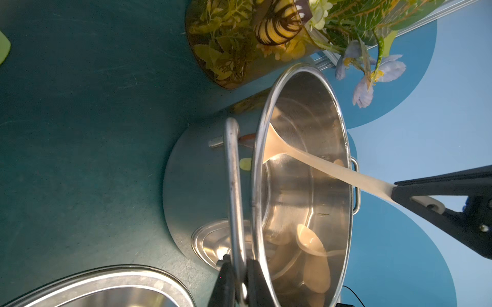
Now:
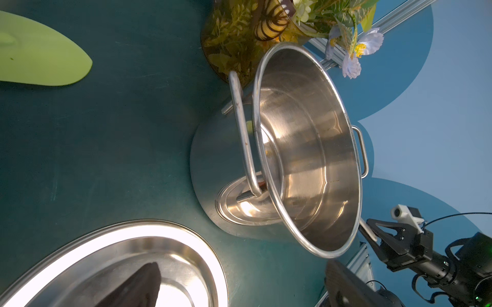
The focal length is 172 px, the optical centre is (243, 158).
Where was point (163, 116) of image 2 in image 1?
[127, 128]
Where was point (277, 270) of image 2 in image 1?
hidden
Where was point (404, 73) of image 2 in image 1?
[397, 88]
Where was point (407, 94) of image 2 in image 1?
[396, 110]
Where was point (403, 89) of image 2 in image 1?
[394, 104]
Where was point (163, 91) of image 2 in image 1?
[129, 94]
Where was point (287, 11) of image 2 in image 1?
[302, 14]
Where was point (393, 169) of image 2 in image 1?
hidden
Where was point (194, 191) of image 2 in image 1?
[165, 222]
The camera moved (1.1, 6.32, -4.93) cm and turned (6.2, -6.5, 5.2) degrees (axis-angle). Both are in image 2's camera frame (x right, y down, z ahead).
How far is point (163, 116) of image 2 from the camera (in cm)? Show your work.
Same point in image 1: (127, 128)
Lens distortion: small
Without the rotation = (127, 128) rotated by (-6.2, 6.5, -5.2) degrees = (153, 157)
Shift in y = 157 − 116 = 41 px
Pixels from centre = 157 − 158 = -1 px
Depth = (focal length × move down − pixels from centre × move ahead) ÷ shift = (172 × 6.32 − (-1) × (-4.93)) ÷ 41 = (1087.04 − 4.93) ÷ 41 = 1082.11 ÷ 41 = 26.4 cm
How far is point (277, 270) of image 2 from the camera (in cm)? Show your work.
Same point in image 1: hidden, so can't triangulate
Depth by eye ≈ 37.0 cm
